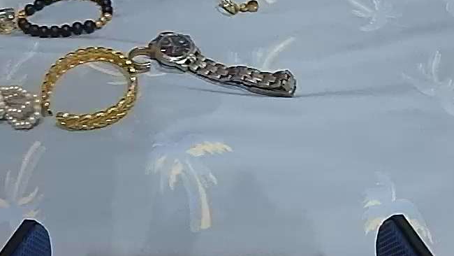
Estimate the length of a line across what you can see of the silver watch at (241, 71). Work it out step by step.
Physical size ≈ 8.9 cm
Edge pixels: (150, 43), (295, 88)
Size in the image = sqrt((295 - 150)^2 + (88 - 43)^2) = 152 px
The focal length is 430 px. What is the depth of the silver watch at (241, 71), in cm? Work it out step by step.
Distance = focal length * physical size / size in the image = 430 * 8.9 / 152 = 25.2 cm
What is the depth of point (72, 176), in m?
0.206
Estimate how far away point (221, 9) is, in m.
0.290
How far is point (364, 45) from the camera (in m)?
0.263
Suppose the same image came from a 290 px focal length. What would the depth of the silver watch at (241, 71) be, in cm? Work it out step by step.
Distance = focal length * physical size / size in the image = 290 * 8.9 / 152 = 17.0 cm
